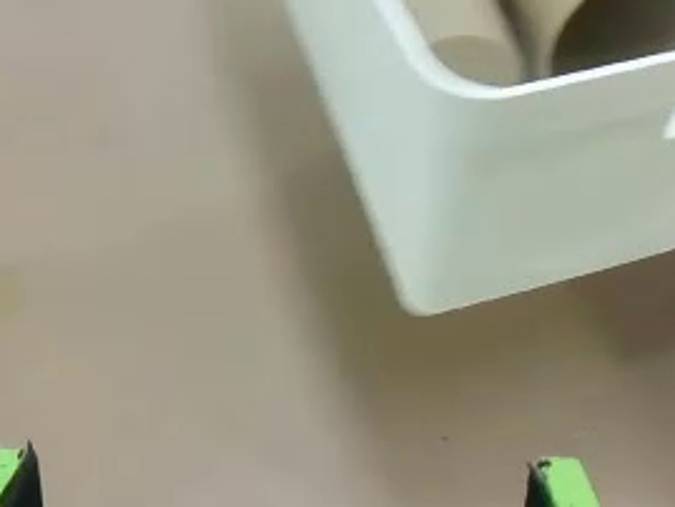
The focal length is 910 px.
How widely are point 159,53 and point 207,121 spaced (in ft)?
0.263

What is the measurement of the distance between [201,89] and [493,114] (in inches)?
16.80

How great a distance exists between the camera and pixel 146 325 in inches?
21.44

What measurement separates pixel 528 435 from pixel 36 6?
0.506 meters

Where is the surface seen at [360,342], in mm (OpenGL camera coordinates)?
(14, -54, -540)

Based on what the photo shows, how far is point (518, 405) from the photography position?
51.9 cm

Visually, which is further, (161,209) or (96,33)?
(96,33)

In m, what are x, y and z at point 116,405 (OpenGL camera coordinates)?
(-0.129, -0.091, -0.517)

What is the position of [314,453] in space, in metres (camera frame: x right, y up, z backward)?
(-0.011, -0.114, -0.504)

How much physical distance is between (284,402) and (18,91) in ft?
1.055

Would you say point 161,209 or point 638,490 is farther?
point 161,209

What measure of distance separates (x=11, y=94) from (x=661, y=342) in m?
0.493

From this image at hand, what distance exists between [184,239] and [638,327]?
0.296 meters

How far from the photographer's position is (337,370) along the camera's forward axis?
0.531 meters

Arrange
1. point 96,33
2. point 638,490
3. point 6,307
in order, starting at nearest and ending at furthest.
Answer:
point 638,490
point 6,307
point 96,33

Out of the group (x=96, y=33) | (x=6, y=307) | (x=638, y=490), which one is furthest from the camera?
(x=96, y=33)

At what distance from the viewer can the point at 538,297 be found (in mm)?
556

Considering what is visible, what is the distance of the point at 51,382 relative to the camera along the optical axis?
523 millimetres

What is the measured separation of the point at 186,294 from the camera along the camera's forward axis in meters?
0.556

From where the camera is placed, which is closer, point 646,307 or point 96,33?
point 646,307

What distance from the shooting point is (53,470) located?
1.621 ft

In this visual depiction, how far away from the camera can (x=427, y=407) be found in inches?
20.45

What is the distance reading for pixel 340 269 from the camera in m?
0.567
